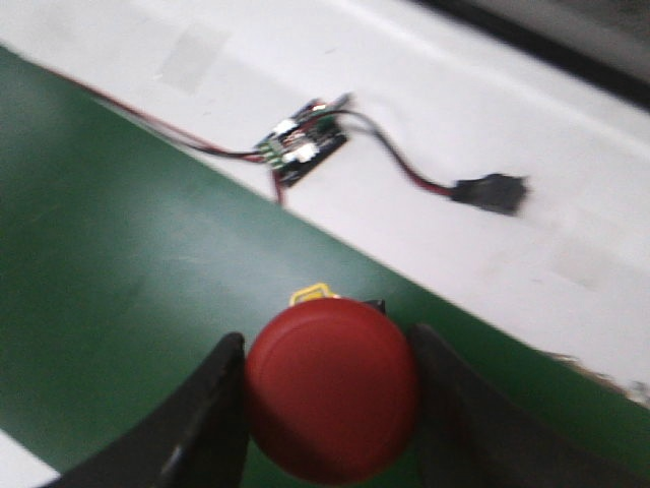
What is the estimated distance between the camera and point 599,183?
0.289m

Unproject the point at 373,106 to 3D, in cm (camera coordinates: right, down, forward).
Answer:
(3.2, -7.8, 31.1)

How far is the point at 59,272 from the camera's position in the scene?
23.8cm

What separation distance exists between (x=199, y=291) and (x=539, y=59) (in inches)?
9.56

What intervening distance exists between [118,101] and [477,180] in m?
0.232

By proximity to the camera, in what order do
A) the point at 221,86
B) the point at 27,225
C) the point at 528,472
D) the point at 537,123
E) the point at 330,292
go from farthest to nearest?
the point at 221,86
the point at 537,123
the point at 27,225
the point at 330,292
the point at 528,472

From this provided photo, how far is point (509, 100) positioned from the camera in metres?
0.303

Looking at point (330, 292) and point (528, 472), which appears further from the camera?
point (330, 292)

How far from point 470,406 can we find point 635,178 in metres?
0.267

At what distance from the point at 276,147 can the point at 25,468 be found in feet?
0.785

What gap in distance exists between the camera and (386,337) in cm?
10.5

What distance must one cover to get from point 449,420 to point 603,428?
0.517 feet

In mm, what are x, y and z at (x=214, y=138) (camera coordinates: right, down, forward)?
(-67, -59, 316)

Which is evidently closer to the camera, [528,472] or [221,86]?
[528,472]

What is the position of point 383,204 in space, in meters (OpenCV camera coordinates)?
(0.037, -0.016, 0.298)

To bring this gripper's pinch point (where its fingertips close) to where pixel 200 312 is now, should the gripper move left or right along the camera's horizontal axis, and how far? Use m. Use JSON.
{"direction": "left", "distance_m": 0.058}

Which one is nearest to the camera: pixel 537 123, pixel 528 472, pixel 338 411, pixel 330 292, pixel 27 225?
pixel 528 472

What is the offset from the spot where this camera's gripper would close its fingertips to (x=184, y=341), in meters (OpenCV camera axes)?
(-0.065, 0.017, 0.109)

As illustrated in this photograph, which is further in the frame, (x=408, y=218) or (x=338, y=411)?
(x=408, y=218)

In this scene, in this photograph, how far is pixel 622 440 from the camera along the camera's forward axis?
20.0cm

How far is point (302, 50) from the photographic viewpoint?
0.324 m

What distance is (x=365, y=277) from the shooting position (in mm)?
221

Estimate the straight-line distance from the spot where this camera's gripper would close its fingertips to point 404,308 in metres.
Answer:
0.105

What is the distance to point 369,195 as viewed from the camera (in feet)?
0.983

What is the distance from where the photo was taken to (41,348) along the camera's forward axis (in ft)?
0.762

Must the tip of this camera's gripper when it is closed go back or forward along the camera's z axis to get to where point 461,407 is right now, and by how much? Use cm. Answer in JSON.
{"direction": "back", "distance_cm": 3.8}

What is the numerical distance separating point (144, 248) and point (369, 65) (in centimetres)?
17.9
